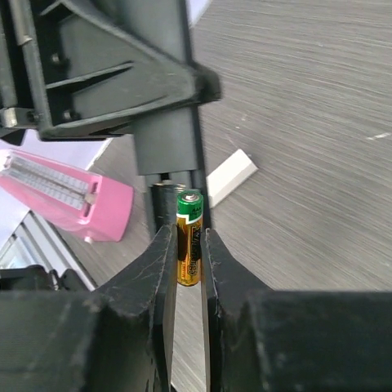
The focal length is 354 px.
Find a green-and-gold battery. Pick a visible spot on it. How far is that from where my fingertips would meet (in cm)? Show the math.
Where the fingertips would meet: pixel (189, 237), depth: about 14.9 cm
Green-and-gold battery: pixel (189, 224), depth: about 13.7 cm
Forward = object depth - fingertip depth = 13.7 - 14.9 = -1.2 cm
Right of the fingertips: about 0.1 cm
Down from the fingertips: about -0.6 cm
Total distance = sqrt(forward^2 + right^2 + down^2) = sqrt((-1.2)^2 + 0.1^2 + (-0.6)^2) = 1.3 cm
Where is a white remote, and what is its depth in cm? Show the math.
Position in the image: (230, 176)
Opposite edges: (217, 167), (236, 188)
Span in pixels = sqrt((236 - 217)^2 + (188 - 167)^2) = 28 px
Real span: about 3.8 cm
Depth = focal length * real span / span in pixels = 354 * 3.8 / 28 = 48.0 cm
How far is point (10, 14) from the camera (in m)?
0.18
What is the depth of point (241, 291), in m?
0.08
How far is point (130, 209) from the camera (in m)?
0.56
